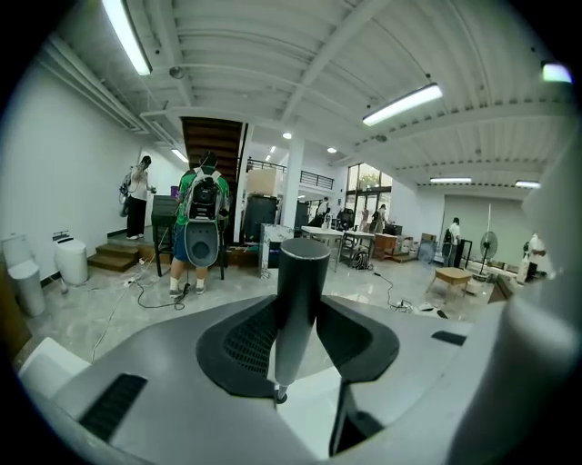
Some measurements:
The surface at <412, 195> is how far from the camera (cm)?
~456.2 centimeters.

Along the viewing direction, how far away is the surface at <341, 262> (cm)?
~318.6 centimeters.

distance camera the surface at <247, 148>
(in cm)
~238.6 centimeters.

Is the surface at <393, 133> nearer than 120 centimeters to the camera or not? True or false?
False.

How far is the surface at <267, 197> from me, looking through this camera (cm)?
~254.9 centimeters.

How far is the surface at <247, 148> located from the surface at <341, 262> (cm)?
~326.5 centimeters.

